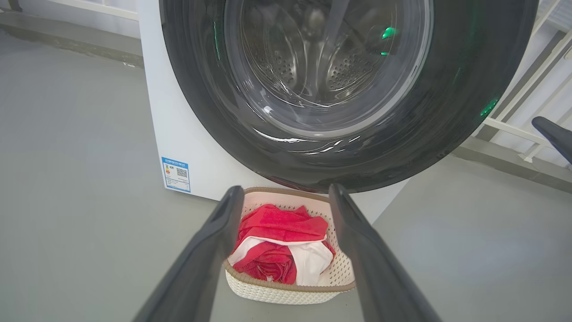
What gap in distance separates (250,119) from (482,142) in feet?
4.947

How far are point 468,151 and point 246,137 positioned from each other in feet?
4.365

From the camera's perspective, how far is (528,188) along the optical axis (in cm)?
107.3

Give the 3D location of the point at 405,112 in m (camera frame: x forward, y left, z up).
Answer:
(0.359, -0.200, 0.070)

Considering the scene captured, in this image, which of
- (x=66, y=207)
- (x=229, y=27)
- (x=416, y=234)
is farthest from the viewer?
(x=416, y=234)

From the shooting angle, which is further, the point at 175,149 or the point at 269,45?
the point at 175,149

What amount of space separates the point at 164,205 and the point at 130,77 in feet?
2.692

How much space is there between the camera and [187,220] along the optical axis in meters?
0.572

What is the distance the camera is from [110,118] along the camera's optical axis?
821 mm

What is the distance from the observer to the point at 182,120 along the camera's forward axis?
18.53 inches

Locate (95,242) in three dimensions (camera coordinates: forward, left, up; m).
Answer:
(0.478, 0.433, -0.201)

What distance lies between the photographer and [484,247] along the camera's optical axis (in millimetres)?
720

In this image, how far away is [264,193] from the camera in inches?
21.23

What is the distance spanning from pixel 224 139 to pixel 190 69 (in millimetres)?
140

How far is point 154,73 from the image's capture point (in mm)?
415

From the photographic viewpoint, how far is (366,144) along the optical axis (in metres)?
0.402

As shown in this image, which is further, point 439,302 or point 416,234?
point 416,234

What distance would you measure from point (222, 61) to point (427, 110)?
0.350 meters

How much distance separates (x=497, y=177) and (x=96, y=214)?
169.4cm

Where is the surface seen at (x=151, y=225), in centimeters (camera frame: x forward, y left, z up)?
(54.0, 33.6, -18.0)

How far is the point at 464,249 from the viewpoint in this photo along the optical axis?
69.9 cm

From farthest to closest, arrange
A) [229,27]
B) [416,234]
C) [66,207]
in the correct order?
[416,234] > [66,207] > [229,27]

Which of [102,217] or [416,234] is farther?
[416,234]
